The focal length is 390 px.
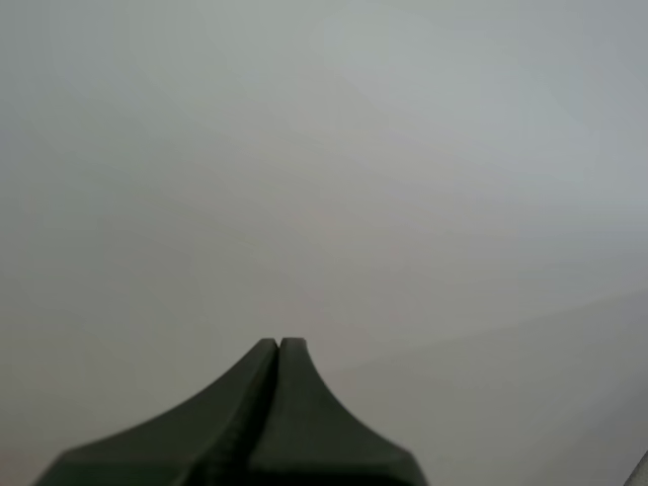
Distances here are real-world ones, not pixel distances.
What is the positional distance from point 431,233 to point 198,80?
0.823ft

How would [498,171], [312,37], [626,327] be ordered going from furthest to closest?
[626,327], [498,171], [312,37]

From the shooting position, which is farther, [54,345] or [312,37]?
[54,345]

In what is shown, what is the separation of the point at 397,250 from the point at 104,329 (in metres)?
0.297

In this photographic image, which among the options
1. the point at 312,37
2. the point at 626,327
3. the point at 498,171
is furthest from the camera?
the point at 626,327

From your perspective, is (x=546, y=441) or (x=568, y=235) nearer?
(x=568, y=235)

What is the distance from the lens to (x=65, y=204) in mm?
359

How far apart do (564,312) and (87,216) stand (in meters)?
0.467

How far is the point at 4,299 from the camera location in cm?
37.9

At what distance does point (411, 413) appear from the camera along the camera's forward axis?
40.6 centimetres

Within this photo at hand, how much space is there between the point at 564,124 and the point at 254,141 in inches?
11.07

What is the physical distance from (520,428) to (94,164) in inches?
19.64

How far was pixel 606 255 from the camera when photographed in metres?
0.376

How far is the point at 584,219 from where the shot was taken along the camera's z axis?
0.369m

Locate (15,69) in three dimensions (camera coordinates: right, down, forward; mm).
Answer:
(-274, -157, 343)

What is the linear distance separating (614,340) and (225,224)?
40.2cm

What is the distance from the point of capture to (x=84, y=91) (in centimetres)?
34.5

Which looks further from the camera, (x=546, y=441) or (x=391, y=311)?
(x=546, y=441)

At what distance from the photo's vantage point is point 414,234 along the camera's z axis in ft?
1.206

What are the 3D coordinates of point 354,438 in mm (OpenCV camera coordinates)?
(4, 29, 59)

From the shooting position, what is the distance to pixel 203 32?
0.338 meters

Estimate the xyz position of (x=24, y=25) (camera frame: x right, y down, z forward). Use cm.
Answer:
(-26.0, -19.1, 33.7)

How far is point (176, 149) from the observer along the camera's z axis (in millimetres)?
353
